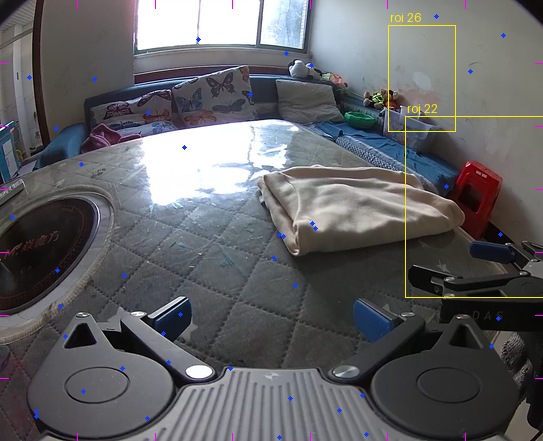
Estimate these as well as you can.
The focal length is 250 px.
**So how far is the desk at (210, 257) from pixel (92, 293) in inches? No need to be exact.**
5

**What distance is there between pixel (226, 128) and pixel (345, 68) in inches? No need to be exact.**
95

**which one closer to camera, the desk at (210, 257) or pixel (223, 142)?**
desk at (210, 257)

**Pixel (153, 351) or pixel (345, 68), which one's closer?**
pixel (153, 351)

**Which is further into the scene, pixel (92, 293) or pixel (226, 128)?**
pixel (226, 128)

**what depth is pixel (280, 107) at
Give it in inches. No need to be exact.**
77

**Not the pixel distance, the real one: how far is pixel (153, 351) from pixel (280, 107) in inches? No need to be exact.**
87

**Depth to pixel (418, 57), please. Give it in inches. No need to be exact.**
57

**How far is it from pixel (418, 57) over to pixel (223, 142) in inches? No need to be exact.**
83

